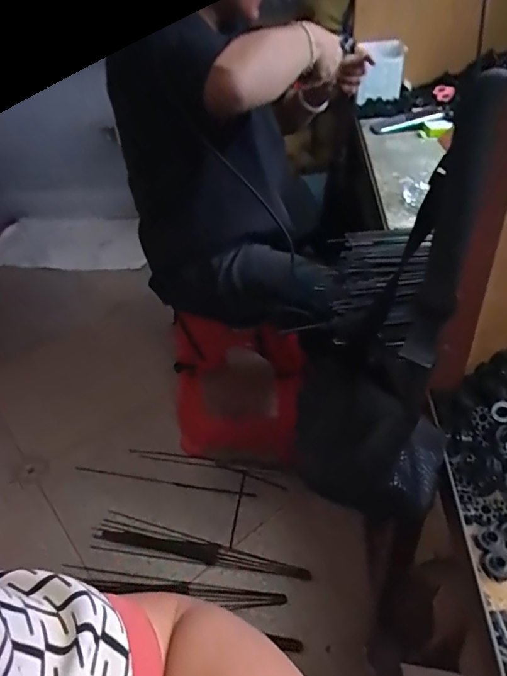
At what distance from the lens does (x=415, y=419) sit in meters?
0.384

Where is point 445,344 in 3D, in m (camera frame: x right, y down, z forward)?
(0.177, 0.006, 0.443)

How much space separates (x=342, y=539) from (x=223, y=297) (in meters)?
0.675

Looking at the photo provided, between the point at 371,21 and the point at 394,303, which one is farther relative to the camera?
the point at 371,21

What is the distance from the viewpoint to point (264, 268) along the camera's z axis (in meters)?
1.067

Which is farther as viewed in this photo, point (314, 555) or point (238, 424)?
point (238, 424)

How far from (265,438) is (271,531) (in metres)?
0.259

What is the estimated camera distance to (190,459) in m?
1.475

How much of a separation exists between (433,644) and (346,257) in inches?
29.10

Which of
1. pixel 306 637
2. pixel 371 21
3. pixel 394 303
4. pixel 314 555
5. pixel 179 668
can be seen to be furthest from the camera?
pixel 371 21

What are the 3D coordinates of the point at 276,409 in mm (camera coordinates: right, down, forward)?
(66, 207, 1395)

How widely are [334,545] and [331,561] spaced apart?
0.039m

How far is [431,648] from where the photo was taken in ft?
2.932

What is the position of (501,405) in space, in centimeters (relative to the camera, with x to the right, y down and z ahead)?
(22.1, 6.0, 43.0)

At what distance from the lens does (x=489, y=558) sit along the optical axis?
0.360m

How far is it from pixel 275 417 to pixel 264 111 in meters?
0.819

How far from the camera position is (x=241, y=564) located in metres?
1.190

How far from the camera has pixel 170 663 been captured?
0.219m

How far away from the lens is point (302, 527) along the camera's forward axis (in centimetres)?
124.2

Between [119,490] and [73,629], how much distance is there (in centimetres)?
137.0

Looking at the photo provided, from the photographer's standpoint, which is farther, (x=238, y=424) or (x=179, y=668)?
(x=238, y=424)

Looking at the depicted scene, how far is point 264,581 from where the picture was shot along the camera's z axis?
1164mm

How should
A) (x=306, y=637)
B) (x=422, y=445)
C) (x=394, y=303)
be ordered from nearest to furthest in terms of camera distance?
(x=422, y=445) → (x=394, y=303) → (x=306, y=637)
